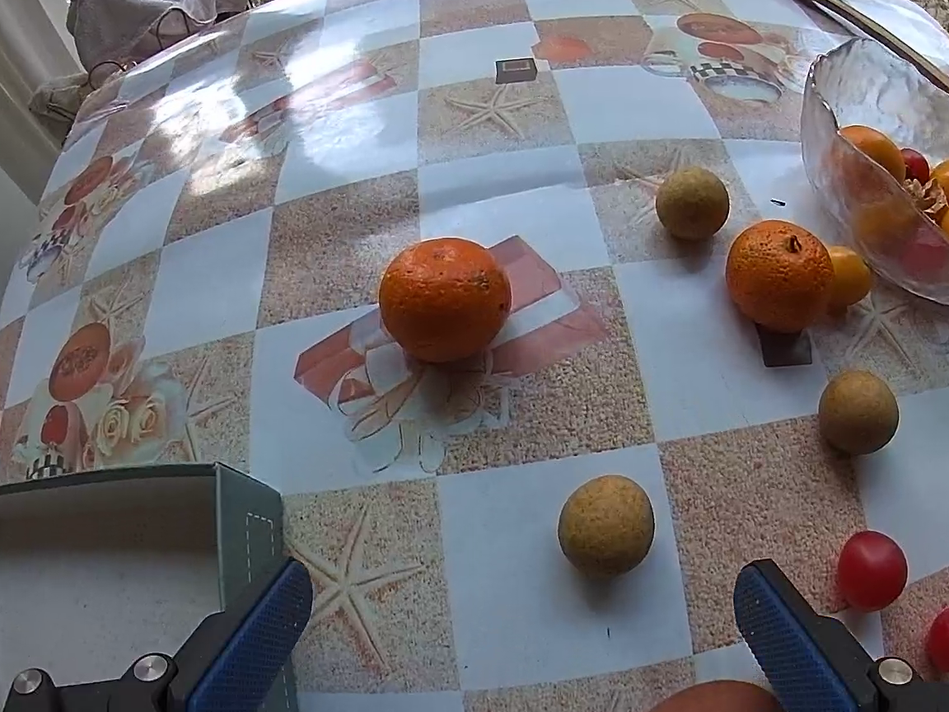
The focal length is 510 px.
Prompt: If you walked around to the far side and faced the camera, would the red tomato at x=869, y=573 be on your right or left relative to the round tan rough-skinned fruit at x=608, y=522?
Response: Left

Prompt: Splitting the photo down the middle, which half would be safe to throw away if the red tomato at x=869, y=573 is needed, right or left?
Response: Left

